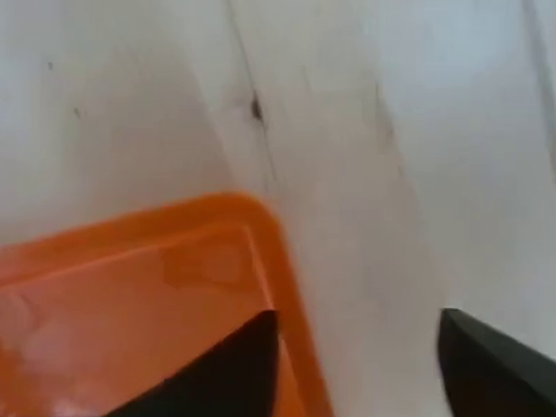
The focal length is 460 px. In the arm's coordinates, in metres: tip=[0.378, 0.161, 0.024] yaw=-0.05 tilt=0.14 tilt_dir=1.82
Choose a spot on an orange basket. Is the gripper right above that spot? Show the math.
Orange basket: pixel (36, 331)
Going straight down, the gripper lands at: (357, 292)
Offset right in the image ~ -0.092 m
Offset up in the image ~ -0.009 m
Image right, in the arm's axes = (cos(yaw), sin(yaw)) = (cos(-0.05), sin(-0.05)) = (0.999, -0.050)
Image up, in the arm's axes = (-sin(yaw), cos(yaw)) = (0.050, 0.999)
Move = offset right * image right + offset up * image up = -0.092 * (0.999, -0.050) + (-0.009) * (0.050, 0.999) = (-0.092, -0.004) m
Target = tip + move = (0.378, 0.161) + (-0.092, -0.004) = (0.286, 0.157) m
Length of the move = sqrt((-0.092)**2 + (-0.004)**2) = 0.092 m
Lined up (within 0.02 m)? 0.092 >= 0.02, so no
